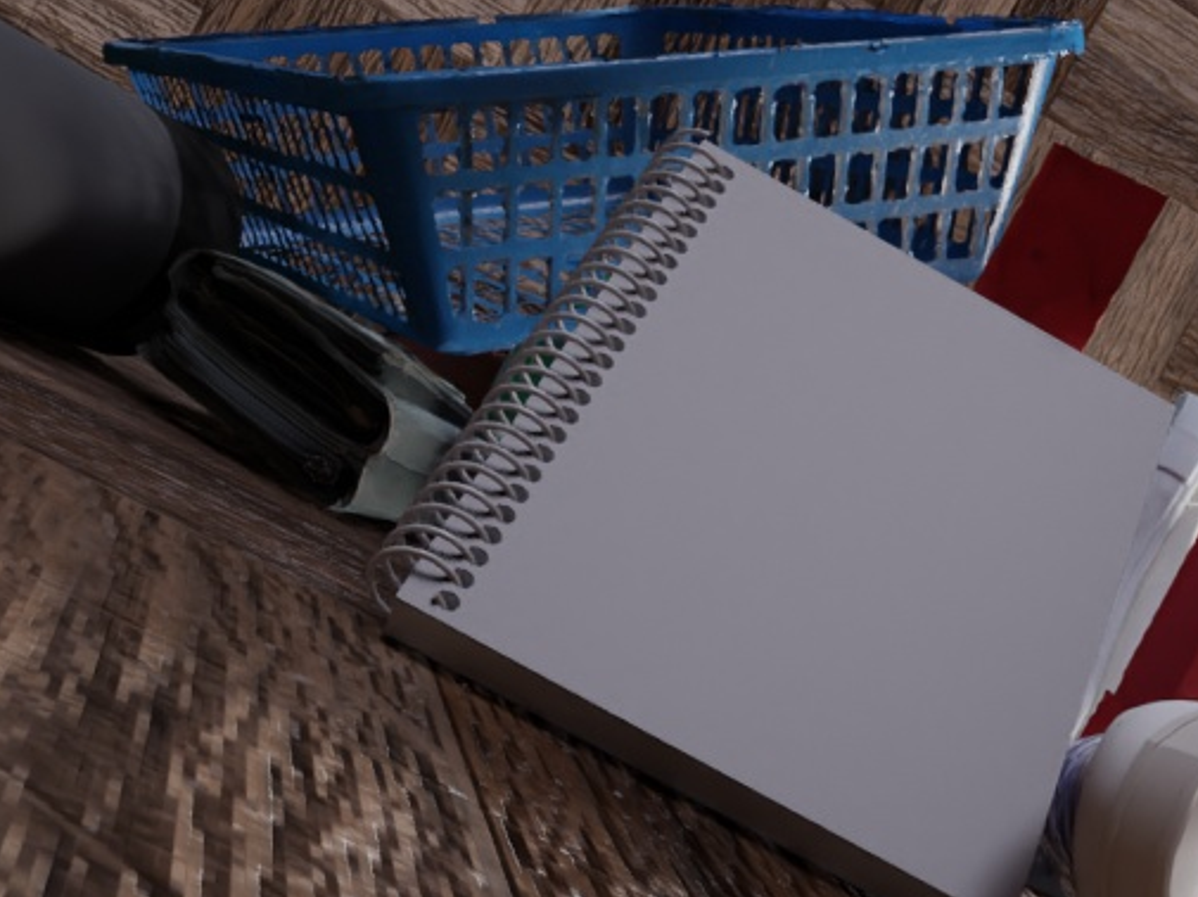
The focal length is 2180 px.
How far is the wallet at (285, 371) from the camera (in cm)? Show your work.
Opposite edges: (167, 297), (433, 471)
Actual size ≈ 10.6 cm
Size in the image = √((433 - 167)² + (471 - 297)²) = 318 px
Distance = focal length × actual size / size in the image = 2180 × 10.6 / 318 = 72.7 cm
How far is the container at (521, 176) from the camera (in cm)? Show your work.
Opposite edges: (143, 102), (1082, 40)
Actual size ≈ 35.1 cm
Size in the image = √((1082 - 143)² + (102 - 40)²) = 941 px
Distance = focal length × actual size / size in the image = 2180 × 35.1 / 941 = 81.3 cm
